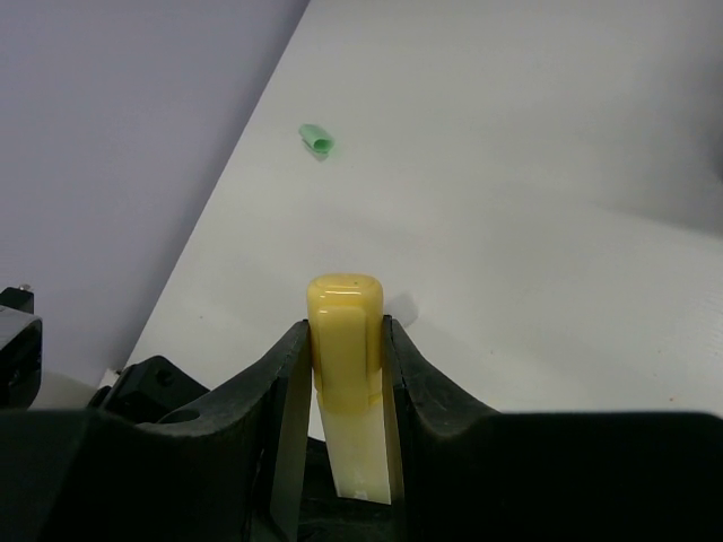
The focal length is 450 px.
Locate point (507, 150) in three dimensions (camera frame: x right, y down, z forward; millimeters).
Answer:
(114, -98, 352)

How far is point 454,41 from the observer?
0.42 meters

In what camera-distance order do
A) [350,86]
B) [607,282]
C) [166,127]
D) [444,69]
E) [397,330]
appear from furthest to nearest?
[166,127] → [350,86] → [444,69] → [607,282] → [397,330]

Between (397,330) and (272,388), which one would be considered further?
(397,330)

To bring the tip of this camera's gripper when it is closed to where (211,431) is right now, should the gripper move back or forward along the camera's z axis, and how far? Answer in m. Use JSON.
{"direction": "back", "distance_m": 0.089}

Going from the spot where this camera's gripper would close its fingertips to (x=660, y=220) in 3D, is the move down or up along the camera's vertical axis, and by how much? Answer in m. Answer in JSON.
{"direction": "up", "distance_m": 0.053}

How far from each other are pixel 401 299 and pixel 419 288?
0.02m

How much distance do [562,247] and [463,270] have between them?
7.2 centimetres

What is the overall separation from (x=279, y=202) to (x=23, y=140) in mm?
264

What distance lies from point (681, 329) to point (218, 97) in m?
0.55

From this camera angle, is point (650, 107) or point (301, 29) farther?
point (301, 29)

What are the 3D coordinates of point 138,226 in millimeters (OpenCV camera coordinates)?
(-285, -60, 561)

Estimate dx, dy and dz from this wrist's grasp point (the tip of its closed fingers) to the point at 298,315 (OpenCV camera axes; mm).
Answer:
(-57, 20, 276)

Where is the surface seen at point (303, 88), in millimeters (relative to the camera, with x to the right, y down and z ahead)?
(-73, -224, 536)

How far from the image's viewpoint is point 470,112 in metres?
0.38

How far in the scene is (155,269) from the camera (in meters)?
0.60

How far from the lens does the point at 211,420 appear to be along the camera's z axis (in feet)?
0.23

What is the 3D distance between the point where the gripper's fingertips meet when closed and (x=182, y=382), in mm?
86

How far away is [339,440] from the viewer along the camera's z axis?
0.534ft

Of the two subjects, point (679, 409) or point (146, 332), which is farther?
point (146, 332)

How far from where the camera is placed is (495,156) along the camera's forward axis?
1.172ft

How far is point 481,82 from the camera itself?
38.7 cm

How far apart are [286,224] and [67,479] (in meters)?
0.46

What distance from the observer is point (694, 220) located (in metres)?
0.27

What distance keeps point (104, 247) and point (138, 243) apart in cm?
4.0

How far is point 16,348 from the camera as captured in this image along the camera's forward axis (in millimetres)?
142

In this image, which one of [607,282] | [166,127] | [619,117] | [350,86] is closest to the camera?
[607,282]
